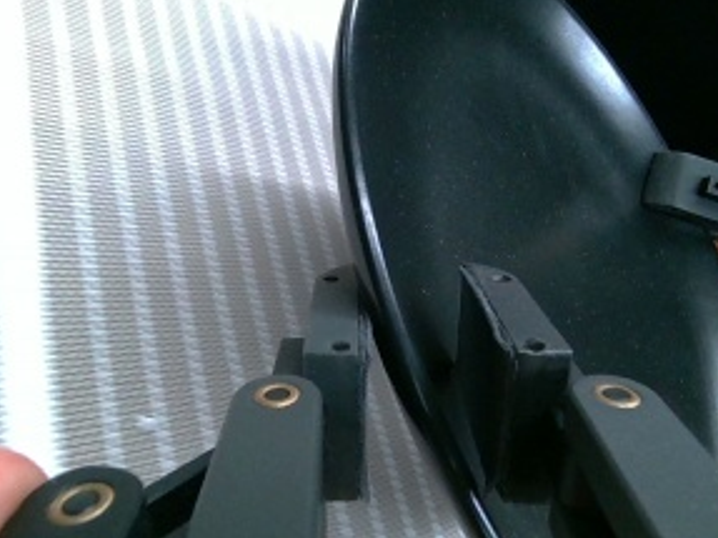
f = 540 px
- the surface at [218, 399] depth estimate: 15.8 cm
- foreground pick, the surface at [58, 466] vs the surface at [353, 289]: The surface at [353, 289]
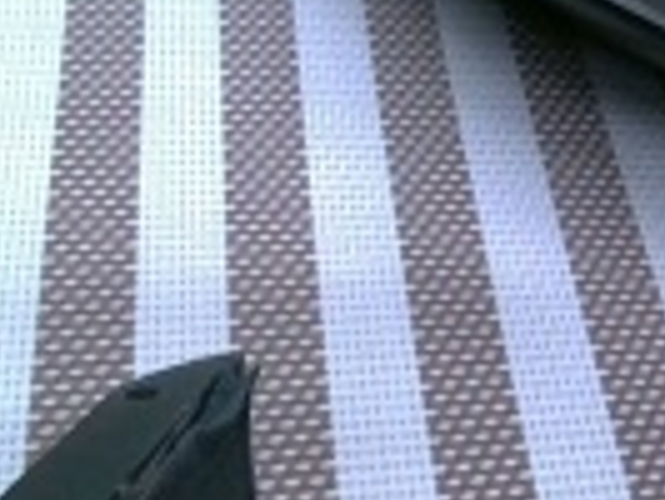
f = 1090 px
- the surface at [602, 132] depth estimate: 16.4 cm
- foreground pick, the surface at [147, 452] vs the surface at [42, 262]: The surface at [147, 452]
